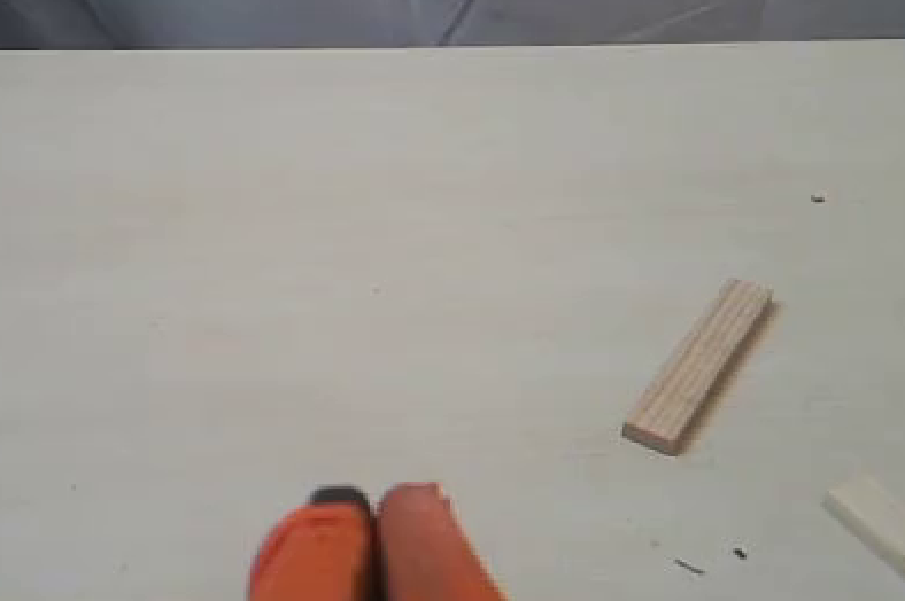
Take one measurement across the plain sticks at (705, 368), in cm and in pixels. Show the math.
Actual size ≈ 2.1 cm
Endpoints: (676, 350), (726, 382)
Size in pixels = √((726 - 676)² + (382 - 350)²) = 59 px
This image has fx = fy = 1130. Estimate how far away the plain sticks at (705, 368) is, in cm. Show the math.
Depth = focal length × actual size / size in pixels = 1130 × 2.1 / 59 = 40.2 cm
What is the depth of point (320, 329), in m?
0.446
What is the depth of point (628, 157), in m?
0.571
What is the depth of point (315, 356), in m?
0.432
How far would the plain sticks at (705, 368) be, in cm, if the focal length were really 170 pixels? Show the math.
Depth = focal length × actual size / size in pixels = 170 × 2.1 / 59 = 6.1 cm
